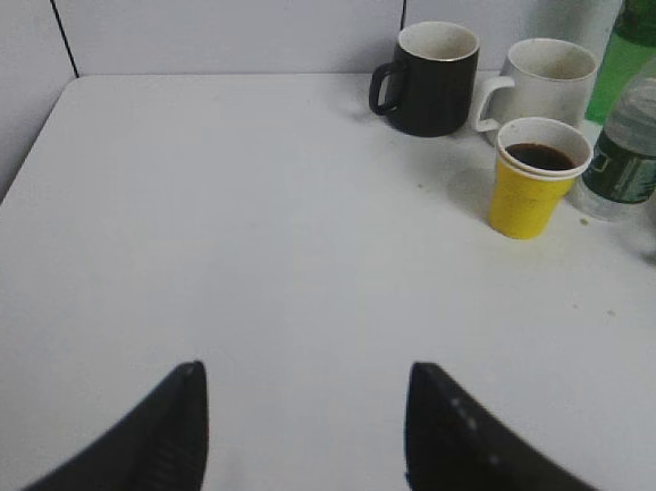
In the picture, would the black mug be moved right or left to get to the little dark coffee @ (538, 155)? Right.
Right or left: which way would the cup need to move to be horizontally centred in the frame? Left.
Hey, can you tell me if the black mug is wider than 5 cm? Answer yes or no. Yes.
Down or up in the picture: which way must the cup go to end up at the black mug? Up.
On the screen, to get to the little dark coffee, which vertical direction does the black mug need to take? Down.
